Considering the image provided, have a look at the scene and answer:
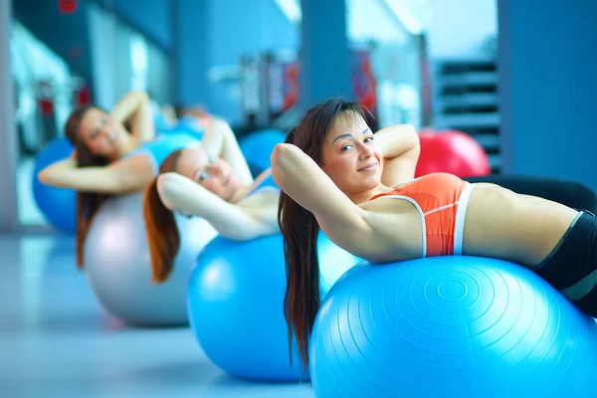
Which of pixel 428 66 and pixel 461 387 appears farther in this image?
pixel 428 66

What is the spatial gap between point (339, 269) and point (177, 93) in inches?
350

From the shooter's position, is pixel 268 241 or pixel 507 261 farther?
pixel 268 241

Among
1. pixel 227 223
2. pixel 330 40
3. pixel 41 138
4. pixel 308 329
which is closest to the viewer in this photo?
pixel 308 329

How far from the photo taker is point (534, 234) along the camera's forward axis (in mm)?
2242

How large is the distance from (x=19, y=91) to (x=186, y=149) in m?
6.28

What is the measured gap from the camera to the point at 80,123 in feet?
15.7

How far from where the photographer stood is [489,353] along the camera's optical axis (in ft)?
6.82

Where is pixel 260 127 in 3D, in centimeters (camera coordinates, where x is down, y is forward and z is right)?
(-65, 841, -35)

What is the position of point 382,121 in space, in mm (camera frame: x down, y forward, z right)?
(-723, 8578, 789)

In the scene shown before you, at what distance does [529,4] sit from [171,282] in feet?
6.88

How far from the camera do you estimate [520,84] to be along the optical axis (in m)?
4.28

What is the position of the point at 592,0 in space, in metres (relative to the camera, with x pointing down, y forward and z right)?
(-0.90, 4.13, 1.33)

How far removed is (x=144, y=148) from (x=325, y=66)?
120 inches

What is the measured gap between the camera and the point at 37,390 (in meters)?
3.41

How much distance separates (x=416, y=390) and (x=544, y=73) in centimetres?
251

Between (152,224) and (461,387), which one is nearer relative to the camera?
(461,387)

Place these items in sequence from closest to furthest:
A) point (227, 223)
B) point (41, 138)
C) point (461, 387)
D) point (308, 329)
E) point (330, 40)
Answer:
point (461, 387) < point (308, 329) < point (227, 223) < point (330, 40) < point (41, 138)

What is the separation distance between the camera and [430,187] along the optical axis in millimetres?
2293

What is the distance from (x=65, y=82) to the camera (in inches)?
381

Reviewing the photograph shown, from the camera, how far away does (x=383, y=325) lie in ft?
7.11

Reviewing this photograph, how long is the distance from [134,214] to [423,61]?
4742 millimetres

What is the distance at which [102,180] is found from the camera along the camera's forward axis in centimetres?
441
